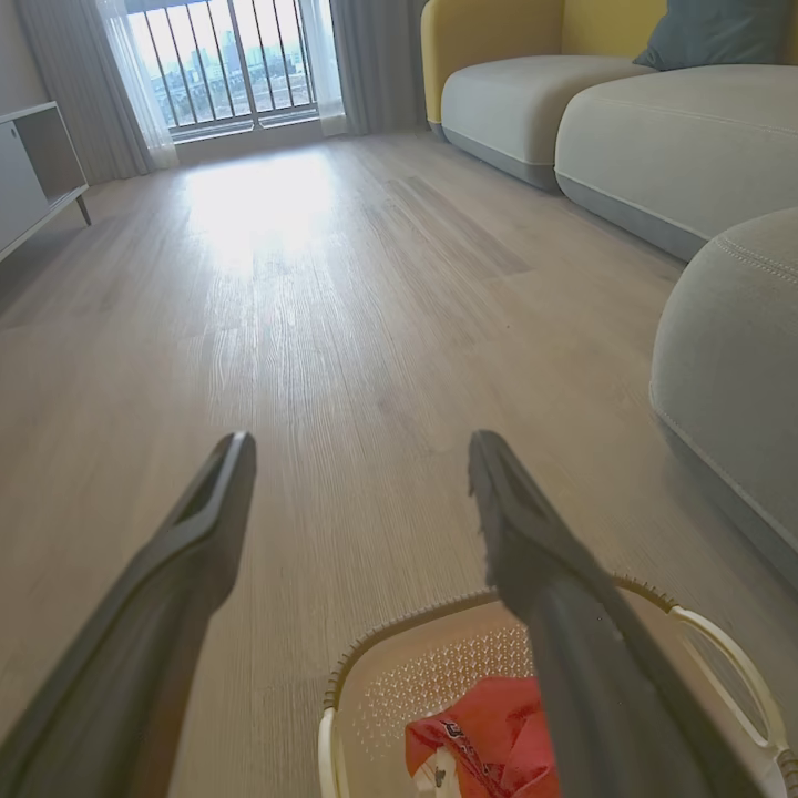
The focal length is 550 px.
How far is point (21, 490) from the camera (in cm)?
89.9
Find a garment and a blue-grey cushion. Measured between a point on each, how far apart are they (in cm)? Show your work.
Garment: at (492, 729), depth ≈ 40.6 cm
Blue-grey cushion: at (714, 31), depth ≈ 143.3 cm
Gap across the image ≈ 147.9 cm
Depth gap = 143.3 − 40.6 = 102.7 cm
Straight-line distance = √(gap across the image² + depth gap²) = √(147.9² + 102.7²) = 180.1 cm
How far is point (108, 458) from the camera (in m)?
0.941
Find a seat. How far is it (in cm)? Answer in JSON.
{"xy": [507, 95], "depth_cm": 184.7}
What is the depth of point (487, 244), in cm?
150.5
